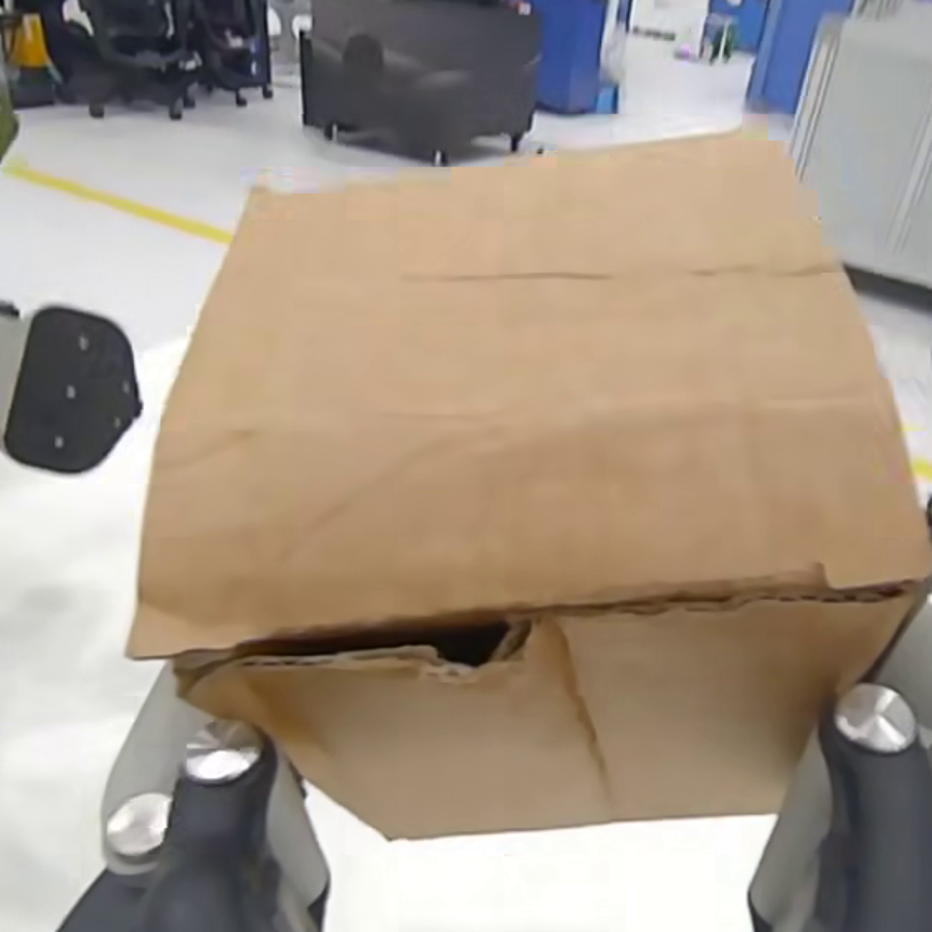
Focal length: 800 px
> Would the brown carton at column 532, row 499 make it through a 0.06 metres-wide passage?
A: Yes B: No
B
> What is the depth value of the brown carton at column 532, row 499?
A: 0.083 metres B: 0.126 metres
A
